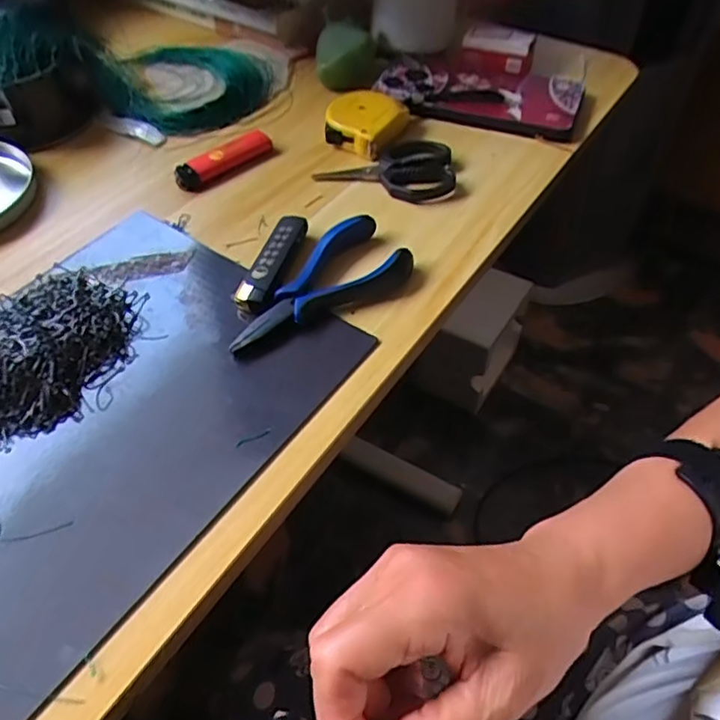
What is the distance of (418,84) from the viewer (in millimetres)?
481

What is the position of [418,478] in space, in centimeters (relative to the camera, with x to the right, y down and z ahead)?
(11.5, 23.5, 116.9)

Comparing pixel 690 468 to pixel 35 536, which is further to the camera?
pixel 690 468

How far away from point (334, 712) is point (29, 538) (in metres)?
0.153

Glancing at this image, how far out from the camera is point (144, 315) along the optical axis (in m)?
0.347

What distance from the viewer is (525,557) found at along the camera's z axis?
257 millimetres

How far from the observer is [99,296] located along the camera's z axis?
0.328 metres

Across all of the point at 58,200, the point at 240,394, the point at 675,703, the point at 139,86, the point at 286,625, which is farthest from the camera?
the point at 286,625

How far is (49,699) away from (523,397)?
3.951 feet

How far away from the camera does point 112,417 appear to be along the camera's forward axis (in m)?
0.302

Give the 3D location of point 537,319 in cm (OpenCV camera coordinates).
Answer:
(42.8, -9.7, 142.4)

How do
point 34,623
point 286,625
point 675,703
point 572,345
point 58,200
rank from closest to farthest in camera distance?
point 34,623 < point 675,703 < point 58,200 < point 286,625 < point 572,345

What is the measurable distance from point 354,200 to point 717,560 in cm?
28.7

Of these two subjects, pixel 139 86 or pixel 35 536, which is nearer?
pixel 35 536

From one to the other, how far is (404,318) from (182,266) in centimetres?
14.3

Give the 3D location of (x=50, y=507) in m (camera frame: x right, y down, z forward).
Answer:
(-0.142, 0.068, 0.271)

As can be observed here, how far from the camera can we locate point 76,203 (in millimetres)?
419

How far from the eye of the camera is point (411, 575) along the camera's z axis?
0.231 m

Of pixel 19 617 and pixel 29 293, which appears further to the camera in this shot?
pixel 29 293

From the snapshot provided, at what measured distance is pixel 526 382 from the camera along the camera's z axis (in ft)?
4.425

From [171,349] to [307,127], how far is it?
231mm

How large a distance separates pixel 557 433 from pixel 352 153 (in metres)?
0.993

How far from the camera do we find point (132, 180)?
0.430m
